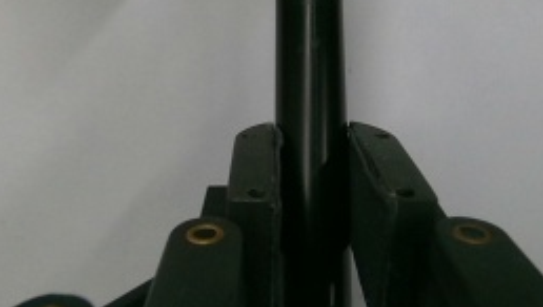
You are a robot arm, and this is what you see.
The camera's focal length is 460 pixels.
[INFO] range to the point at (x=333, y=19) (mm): 93
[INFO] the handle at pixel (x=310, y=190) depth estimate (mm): 88
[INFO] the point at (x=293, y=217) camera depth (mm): 88
